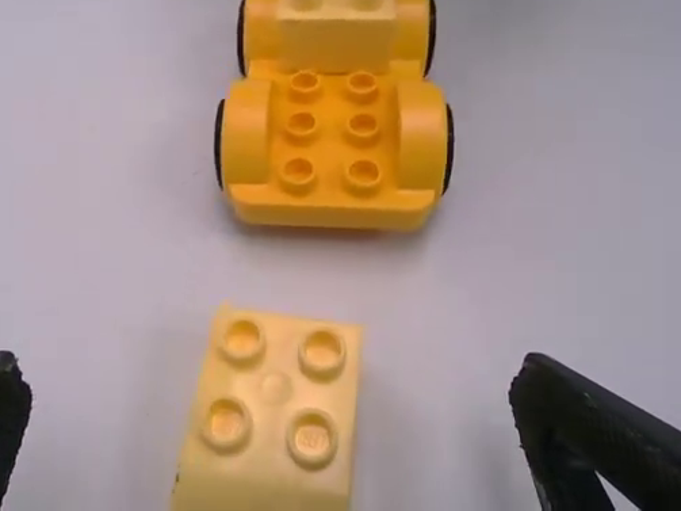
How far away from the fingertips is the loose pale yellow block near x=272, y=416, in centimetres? It's 1.2 centimetres.
